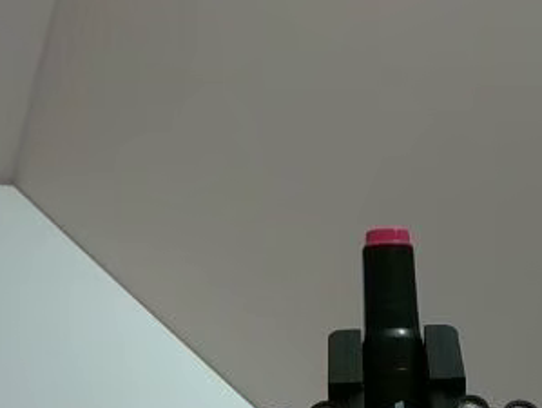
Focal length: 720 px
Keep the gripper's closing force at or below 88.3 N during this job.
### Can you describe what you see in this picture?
A dark gripper holds an upright black tube with a pink top, with a pale flat surface at the lower left and a plain grey-brown background.

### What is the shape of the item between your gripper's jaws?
A cylinder

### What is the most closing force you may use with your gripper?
88.3 N

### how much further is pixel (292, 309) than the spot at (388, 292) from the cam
0.355 metres.

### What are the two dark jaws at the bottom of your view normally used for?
They are used for gripping and holding objects.

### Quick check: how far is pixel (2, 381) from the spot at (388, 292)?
0.392 metres.

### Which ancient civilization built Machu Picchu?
The Inca

